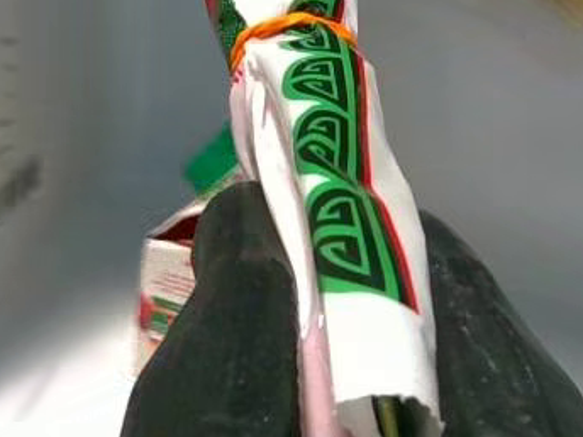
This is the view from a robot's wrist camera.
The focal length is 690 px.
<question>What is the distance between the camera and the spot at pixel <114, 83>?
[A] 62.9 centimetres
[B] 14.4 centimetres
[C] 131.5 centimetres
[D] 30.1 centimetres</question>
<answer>[D] 30.1 centimetres</answer>
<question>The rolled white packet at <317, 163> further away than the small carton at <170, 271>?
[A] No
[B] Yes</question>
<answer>[A] No</answer>
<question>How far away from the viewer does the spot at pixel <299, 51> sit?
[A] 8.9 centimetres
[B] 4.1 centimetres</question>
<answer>[A] 8.9 centimetres</answer>
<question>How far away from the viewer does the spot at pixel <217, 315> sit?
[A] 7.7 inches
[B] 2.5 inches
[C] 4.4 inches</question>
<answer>[B] 2.5 inches</answer>
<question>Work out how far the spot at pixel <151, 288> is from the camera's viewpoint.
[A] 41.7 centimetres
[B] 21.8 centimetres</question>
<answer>[B] 21.8 centimetres</answer>
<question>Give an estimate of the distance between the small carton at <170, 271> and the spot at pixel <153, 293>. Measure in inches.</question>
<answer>0.5 inches</answer>
